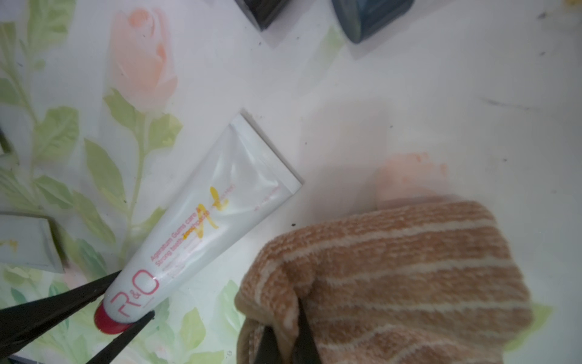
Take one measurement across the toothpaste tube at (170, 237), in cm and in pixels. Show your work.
Actual size: about 14.1 cm
Edges: (103, 297), (271, 149)
Apparent size = sqrt((271 - 103)^2 + (297 - 149)^2) = 224 px
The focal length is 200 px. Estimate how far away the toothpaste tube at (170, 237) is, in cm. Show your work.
Distance from the camera = focal length * actual size / apparent size = 200 * 14.1 / 224 = 12.6 cm
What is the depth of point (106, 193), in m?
0.15
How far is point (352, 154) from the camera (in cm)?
10.3
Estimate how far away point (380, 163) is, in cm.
10.1
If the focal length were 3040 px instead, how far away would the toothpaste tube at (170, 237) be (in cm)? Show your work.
Distance from the camera = focal length * actual size / apparent size = 3040 * 14.1 / 224 = 191.4 cm
